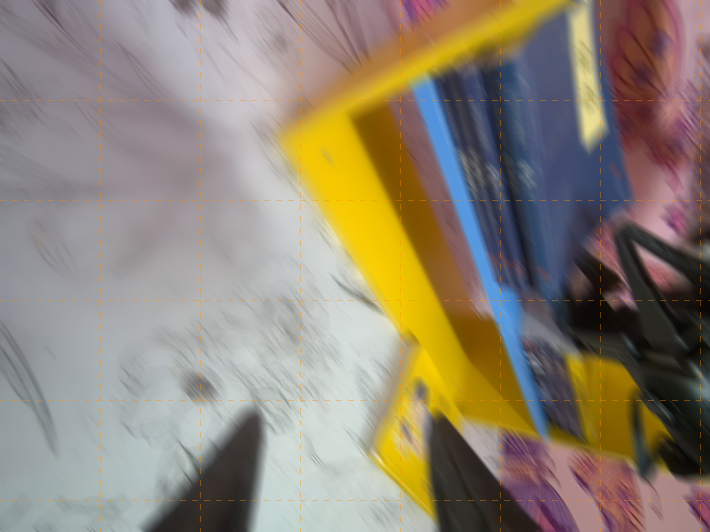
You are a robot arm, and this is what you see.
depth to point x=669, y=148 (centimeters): 48.8
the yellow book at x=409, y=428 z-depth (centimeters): 39.7
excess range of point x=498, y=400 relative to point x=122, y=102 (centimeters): 33.0
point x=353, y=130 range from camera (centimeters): 34.2
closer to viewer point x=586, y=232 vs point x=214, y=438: point x=214, y=438
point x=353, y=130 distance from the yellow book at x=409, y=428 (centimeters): 35.6
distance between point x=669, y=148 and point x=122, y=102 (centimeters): 71.5
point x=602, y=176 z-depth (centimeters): 26.9
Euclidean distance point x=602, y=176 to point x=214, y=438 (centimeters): 37.3
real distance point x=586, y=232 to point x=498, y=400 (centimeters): 33.5
